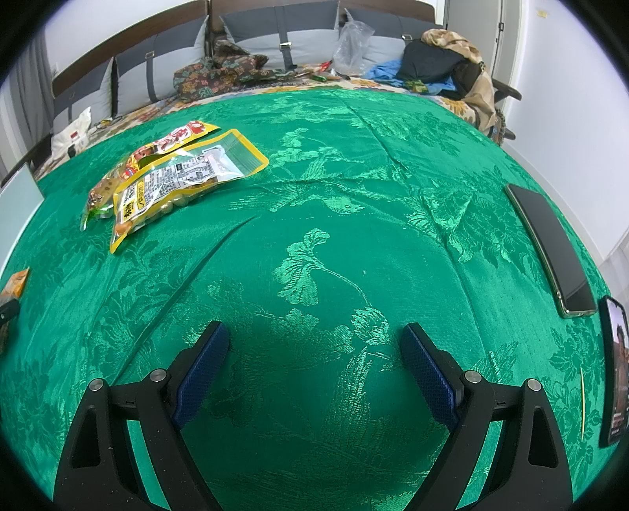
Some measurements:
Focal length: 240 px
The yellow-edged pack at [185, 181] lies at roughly 0.177 meters from the camera.
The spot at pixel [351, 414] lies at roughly 0.098 meters from the camera.
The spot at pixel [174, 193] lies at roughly 0.173 meters from the camera.
